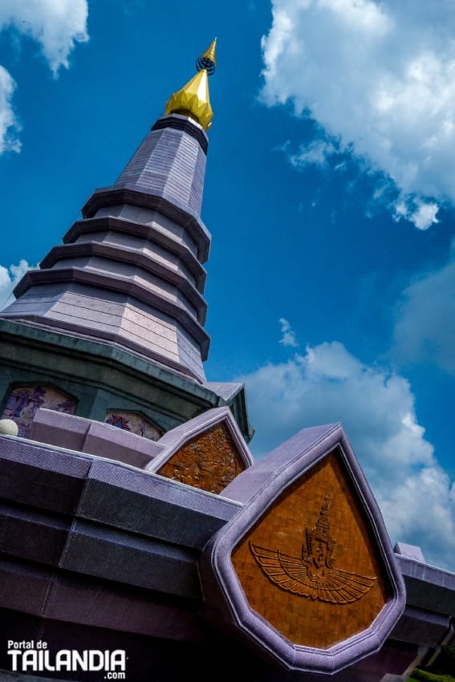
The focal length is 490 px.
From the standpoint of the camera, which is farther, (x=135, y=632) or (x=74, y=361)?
(x=74, y=361)

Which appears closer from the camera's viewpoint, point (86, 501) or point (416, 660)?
point (86, 501)

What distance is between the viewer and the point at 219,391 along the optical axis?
13.0 m

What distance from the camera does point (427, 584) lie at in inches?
261

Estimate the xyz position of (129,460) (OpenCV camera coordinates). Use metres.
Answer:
(-1.56, 1.90, 7.79)

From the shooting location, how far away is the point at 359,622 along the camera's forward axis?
5.76 meters

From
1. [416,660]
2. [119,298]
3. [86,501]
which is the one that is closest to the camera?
[86,501]

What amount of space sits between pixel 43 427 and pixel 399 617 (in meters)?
5.68

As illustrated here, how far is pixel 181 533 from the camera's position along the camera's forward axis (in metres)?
5.06

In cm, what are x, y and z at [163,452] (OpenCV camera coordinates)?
(-96, 167, 727)

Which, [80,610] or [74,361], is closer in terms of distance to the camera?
[80,610]

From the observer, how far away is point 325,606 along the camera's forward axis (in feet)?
18.2

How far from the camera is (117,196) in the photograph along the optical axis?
16.8 m

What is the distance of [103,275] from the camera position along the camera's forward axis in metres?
14.2

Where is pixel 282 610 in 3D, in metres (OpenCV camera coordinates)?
(0.58, 2.87, 5.20)

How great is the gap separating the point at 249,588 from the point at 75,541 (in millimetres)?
1846

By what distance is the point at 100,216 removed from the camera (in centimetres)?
1700

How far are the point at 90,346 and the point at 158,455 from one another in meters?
4.81

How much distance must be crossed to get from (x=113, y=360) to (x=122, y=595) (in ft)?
22.6

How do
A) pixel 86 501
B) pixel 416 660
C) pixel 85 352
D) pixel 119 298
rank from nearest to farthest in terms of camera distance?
1. pixel 86 501
2. pixel 416 660
3. pixel 85 352
4. pixel 119 298

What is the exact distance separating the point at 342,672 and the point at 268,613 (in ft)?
6.95

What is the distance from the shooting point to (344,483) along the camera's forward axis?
615 cm

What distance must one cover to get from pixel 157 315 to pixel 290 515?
389 inches
